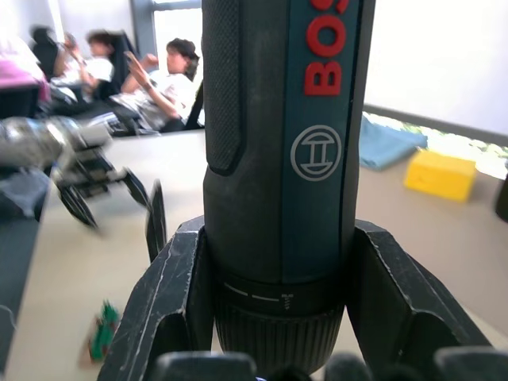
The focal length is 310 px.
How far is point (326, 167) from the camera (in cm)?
6.3
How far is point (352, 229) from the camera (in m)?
0.075
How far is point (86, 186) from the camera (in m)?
0.413
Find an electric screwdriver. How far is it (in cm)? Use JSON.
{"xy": [286, 61], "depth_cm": 5.7}
